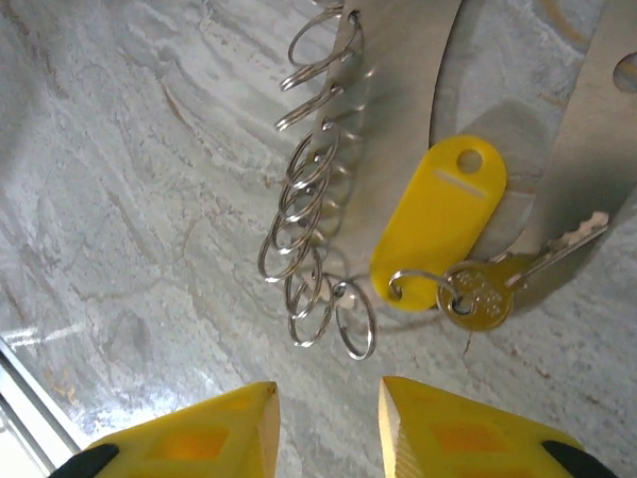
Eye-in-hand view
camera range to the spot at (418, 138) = 11.2 centimetres
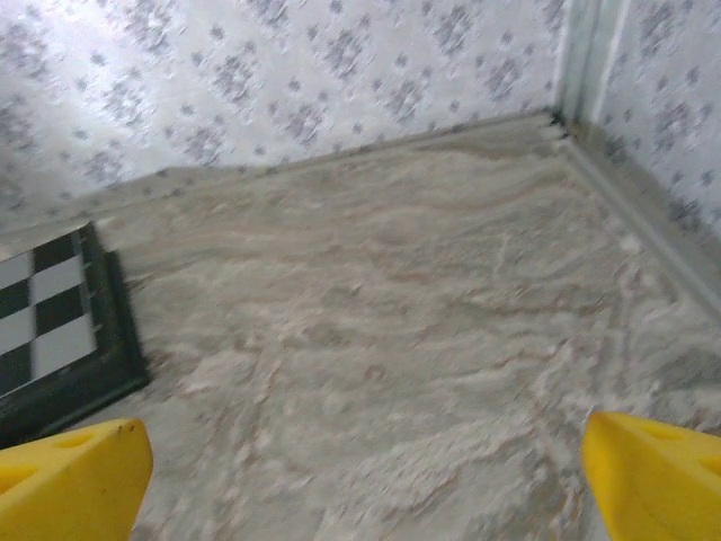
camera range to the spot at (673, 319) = 30.6 centimetres
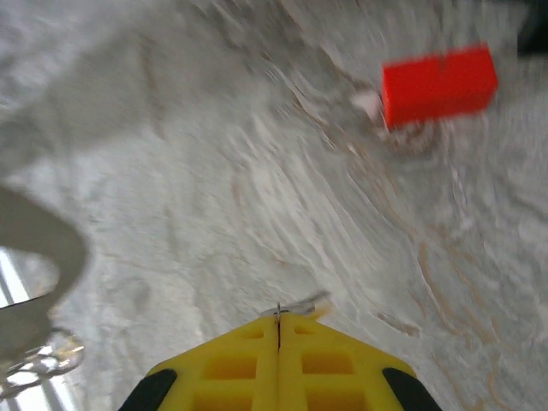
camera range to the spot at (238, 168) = 24.9 centimetres
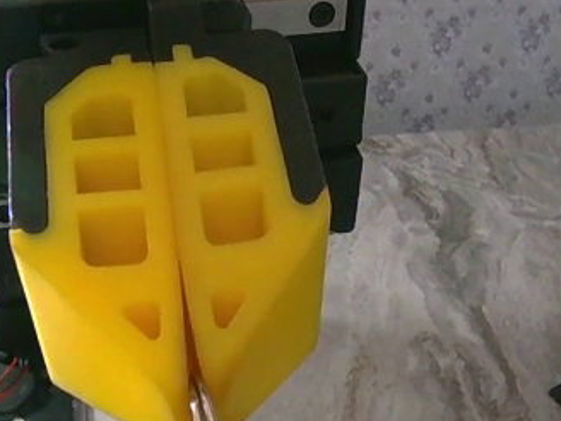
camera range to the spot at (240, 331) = 9.5 centimetres
